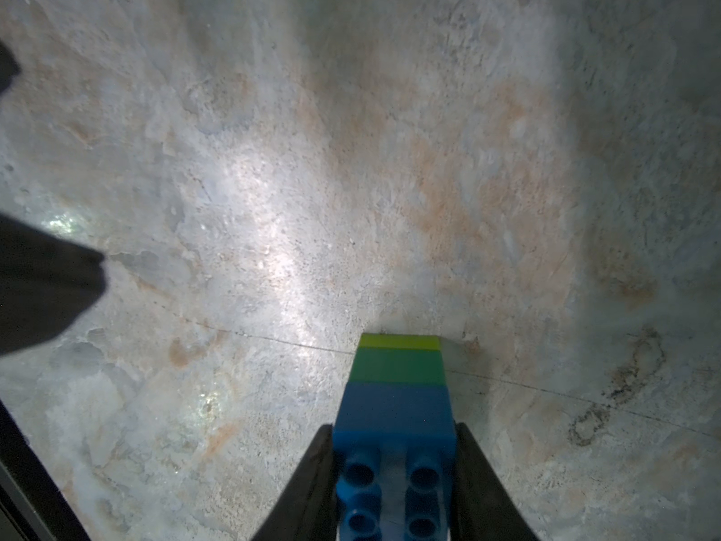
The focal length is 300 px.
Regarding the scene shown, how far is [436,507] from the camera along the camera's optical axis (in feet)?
0.262

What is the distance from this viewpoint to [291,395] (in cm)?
13.4

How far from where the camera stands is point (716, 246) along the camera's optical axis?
9.4cm

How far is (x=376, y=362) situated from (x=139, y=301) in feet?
0.316

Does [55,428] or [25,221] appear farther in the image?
[55,428]

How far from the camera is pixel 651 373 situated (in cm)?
11.1

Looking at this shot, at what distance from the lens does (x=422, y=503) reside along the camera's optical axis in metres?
0.081

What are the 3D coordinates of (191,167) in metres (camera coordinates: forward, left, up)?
(0.108, 0.056, 0.033)

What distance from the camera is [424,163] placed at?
0.098 metres

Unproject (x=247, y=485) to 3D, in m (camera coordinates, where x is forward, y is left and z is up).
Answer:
(0.155, 0.054, -0.098)

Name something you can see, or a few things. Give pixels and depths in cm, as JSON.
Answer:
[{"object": "dark-green brick", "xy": [398, 368], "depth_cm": 10.7}, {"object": "dark-blue studded plastic brick", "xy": [393, 405], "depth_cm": 9.2}, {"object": "marble table", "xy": [275, 187], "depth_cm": 10.7}, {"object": "lime-green brick", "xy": [398, 341], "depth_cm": 11.7}]

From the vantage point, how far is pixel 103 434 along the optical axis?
15.3 cm

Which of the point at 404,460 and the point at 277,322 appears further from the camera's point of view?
the point at 277,322

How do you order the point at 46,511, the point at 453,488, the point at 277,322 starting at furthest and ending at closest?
the point at 46,511, the point at 277,322, the point at 453,488

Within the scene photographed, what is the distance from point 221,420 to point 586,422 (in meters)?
0.159

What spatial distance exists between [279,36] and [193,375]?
12.4 cm

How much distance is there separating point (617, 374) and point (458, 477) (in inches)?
3.46

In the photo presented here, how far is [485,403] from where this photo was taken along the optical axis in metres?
0.124
